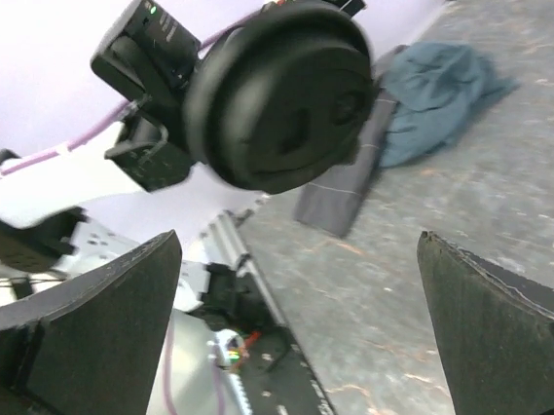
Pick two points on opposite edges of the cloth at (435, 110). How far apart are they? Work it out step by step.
Physical size ≈ 17.3 cm
Endpoints: (392, 64), (459, 137)
Size in the image = √((459 - 392)² + (137 - 64)²) = 99 px
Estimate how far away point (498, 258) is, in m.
0.534
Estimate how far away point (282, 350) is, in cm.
65.9
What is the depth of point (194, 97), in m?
0.164
